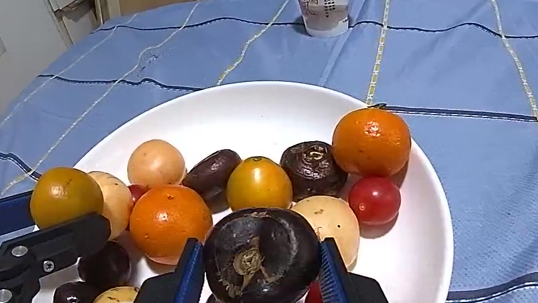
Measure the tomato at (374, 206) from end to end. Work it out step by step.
Physical size ≈ 2.5 cm
Endpoints: (374, 177), (374, 224)
Size in pixels = 224 - 177 = 47 px
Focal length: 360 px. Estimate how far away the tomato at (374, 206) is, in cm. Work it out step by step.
Depth = focal length × physical size / size in pixels = 360 × 2.5 / 47 = 19.1 cm
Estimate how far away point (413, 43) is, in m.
0.355
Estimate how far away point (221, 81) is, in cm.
36.9
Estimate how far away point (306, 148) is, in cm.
22.2
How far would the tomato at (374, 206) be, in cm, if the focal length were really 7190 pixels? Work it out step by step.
Depth = focal length × physical size / size in pixels = 7190 × 2.5 / 47 = 382.4 cm
